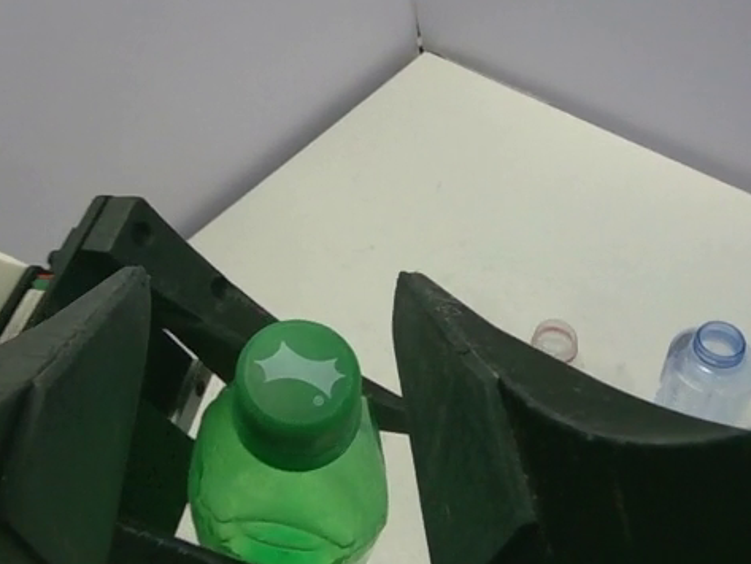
the green cap measured width: 2.8 cm.
the green cap at column 299, row 375 ↔ the green bottle at column 289, row 499 distance: 4.3 cm.
